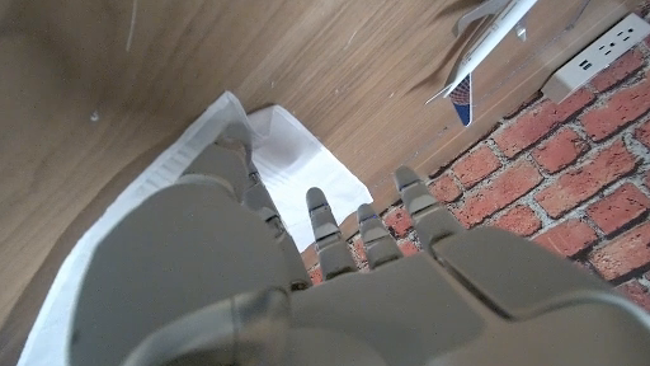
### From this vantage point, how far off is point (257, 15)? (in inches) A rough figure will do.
4 inches, roughly.

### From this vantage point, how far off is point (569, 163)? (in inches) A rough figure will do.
25 inches, roughly.

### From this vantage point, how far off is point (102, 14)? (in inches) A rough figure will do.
3 inches, roughly.

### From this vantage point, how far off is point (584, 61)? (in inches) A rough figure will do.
22 inches, roughly.

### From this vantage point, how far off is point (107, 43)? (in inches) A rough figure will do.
3 inches, roughly.

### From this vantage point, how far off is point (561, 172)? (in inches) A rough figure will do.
25 inches, roughly.

